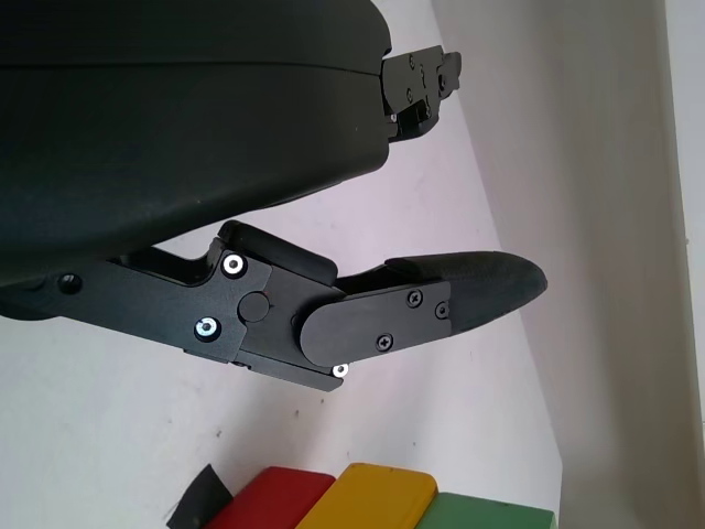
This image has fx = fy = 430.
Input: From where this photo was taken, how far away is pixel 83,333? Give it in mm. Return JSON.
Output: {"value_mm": 157}
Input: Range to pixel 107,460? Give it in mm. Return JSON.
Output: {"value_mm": 159}
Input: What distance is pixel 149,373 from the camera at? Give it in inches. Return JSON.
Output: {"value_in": 7.0}
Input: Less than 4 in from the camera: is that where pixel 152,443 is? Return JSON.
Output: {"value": false}
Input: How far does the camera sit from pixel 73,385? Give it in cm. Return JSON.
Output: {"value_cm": 15.2}
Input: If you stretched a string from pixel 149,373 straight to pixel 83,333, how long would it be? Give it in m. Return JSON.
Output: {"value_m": 0.032}
